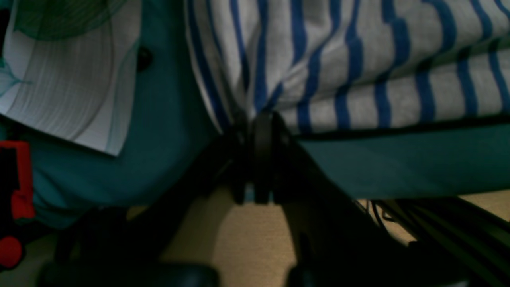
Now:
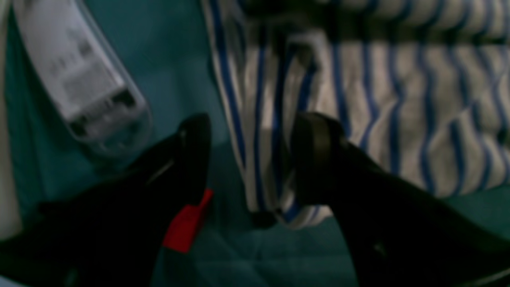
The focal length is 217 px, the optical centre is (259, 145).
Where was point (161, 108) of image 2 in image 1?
out of view
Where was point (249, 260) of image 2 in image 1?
out of view
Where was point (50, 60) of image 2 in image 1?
out of view
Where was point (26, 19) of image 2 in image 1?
out of view
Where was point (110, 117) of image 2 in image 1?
out of view
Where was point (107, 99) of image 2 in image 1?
out of view
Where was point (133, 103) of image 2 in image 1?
out of view
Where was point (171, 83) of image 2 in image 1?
out of view
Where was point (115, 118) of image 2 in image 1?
out of view
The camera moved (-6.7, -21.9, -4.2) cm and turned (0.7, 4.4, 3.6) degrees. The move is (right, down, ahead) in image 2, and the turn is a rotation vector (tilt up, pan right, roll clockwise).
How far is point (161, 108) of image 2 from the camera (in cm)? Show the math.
Same point in image 1: out of view, so can't triangulate
Depth ~ 14.7 cm
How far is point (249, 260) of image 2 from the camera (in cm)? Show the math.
Same point in image 1: out of view, so can't triangulate
Depth ~ 15.4 cm
